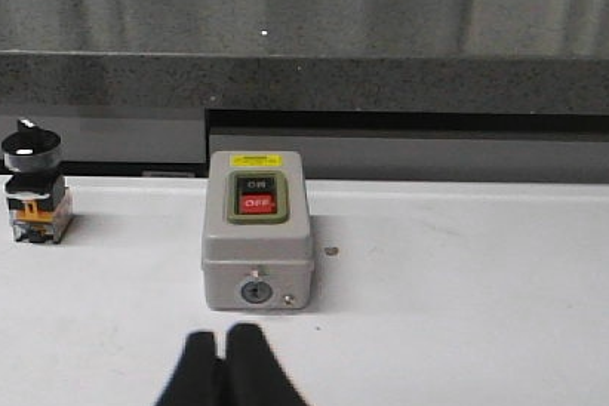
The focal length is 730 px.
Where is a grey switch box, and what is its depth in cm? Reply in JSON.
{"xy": [257, 227], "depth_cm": 38.0}
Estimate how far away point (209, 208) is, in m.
0.401
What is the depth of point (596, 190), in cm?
50.9
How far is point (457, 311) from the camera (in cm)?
39.4
